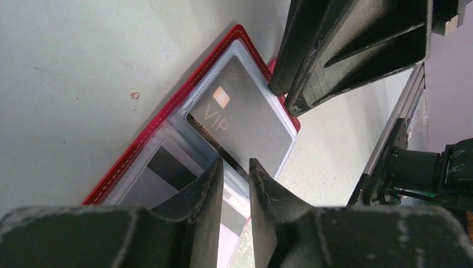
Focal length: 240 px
how far do the fingers have to go forward to get to the grey VIP card near x=232, y=116
Answer in inches. Answer in JSON.
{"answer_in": 0.9}
Is the robot's tool lined up with the grey VIP card near x=232, y=116, allowing 2in of error? Answer in JSON.
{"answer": true}
